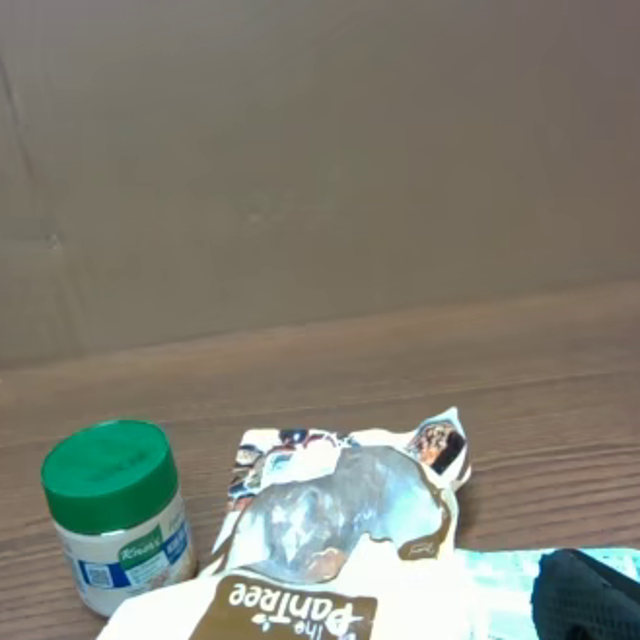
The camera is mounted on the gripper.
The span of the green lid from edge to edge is 6.1 cm.
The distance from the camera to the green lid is 29.9 cm.
